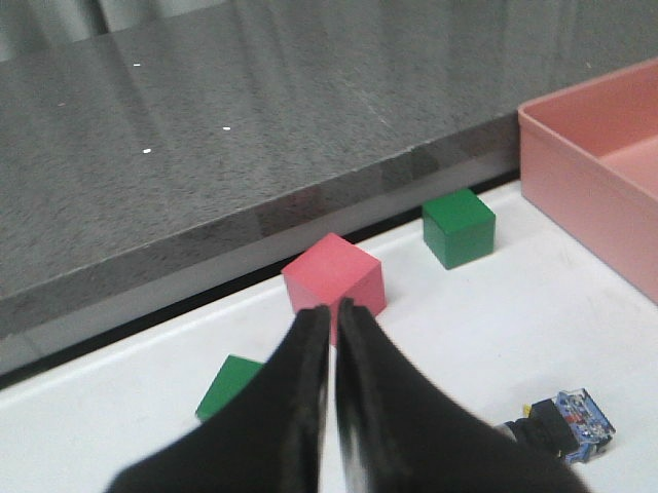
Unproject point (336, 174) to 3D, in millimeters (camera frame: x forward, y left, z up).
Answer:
(451, -6, 45)

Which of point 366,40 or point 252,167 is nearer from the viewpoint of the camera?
point 252,167

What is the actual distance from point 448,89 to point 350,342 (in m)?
0.484

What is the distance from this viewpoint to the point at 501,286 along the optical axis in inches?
17.57

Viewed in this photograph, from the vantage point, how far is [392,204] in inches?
19.75

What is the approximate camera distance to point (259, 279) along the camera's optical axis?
50.2 cm

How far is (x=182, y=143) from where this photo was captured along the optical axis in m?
0.542

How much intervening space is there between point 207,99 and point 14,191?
232 mm

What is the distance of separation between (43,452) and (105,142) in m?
0.325

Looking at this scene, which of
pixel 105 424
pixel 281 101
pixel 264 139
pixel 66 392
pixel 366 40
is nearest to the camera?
pixel 105 424

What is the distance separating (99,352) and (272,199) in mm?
216

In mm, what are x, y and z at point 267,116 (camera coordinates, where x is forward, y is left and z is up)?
(558, 69, 119)

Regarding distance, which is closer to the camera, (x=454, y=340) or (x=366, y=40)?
(x=454, y=340)

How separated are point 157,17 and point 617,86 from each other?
77.2 cm

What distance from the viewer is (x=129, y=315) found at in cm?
47.3

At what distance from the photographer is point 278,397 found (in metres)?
0.078

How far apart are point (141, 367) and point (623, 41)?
600mm

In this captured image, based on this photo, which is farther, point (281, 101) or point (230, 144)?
point (281, 101)

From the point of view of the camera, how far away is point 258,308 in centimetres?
47.3

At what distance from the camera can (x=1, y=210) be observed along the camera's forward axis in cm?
49.7

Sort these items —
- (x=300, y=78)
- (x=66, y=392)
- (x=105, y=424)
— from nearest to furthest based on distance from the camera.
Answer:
(x=105, y=424) → (x=66, y=392) → (x=300, y=78)

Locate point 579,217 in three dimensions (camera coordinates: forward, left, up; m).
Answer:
(0.448, -0.220, 0.006)

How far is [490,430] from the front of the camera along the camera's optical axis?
68mm
